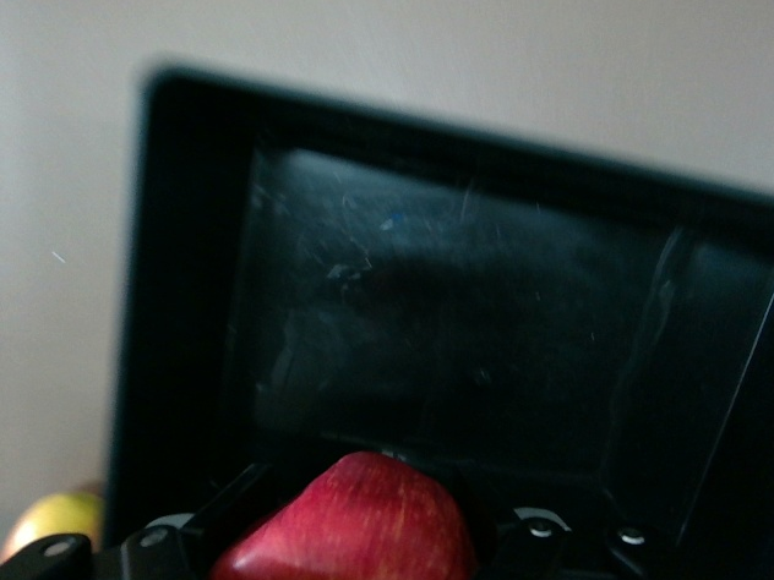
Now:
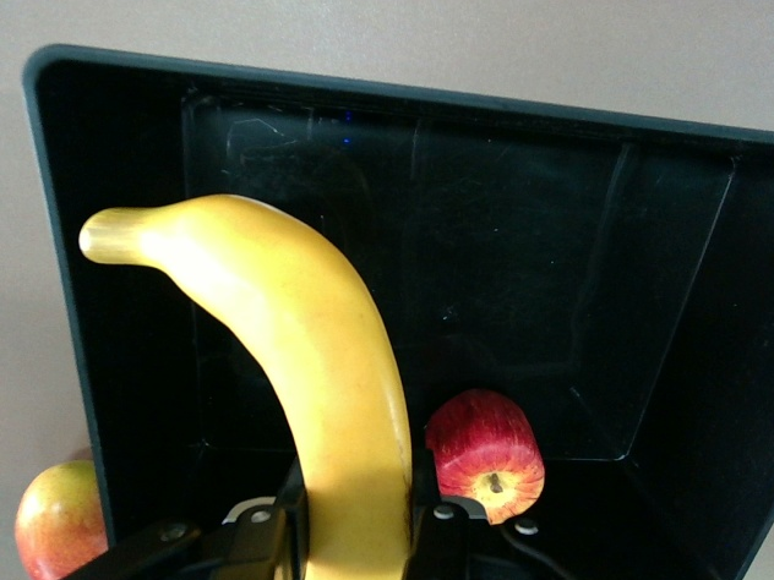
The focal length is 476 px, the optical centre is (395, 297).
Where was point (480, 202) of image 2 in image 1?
[524, 266]
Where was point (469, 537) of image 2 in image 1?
on the gripper
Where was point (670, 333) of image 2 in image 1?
[718, 430]
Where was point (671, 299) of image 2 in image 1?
[719, 391]
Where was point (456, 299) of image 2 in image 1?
[491, 362]
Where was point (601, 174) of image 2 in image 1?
[649, 252]
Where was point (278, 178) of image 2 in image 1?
[332, 220]
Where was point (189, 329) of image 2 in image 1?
[220, 358]
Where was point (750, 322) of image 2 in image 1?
out of view
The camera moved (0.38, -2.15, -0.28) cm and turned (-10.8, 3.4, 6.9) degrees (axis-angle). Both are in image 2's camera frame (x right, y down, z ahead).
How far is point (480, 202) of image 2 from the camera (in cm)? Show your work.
In image 1: (524, 266)
Lens distortion: small
Corrected for the turn = (524, 266) rotated by (10.8, -3.4, -6.9) degrees = (488, 161)
Parallax in y = 161 - 202 = -41 px
Pixels from centre = 161 - 297 = -136 px
Depth = (focal length * move down - pixels from centre * move ahead) / parallax = (476 * (-2.15) - (-136) * (-0.28)) / (-41) = (-1023.4 - 38.08) / (-41) = -1061.48 / (-41) = 25.9 cm
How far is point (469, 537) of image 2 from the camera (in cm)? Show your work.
In image 1: it moves with the camera, so can't triangulate
Depth by eye ~ 11.0 cm
